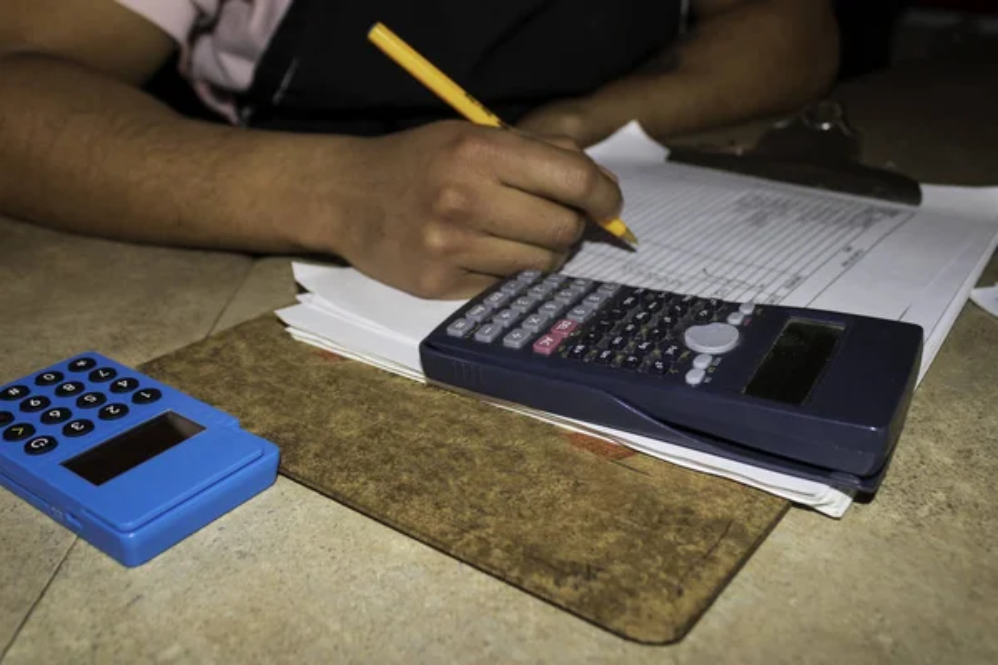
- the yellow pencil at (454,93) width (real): 0.6 centimetres
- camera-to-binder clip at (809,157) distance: 67.8 centimetres
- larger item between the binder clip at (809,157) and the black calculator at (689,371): the black calculator
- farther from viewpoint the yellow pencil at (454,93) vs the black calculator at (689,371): the yellow pencil
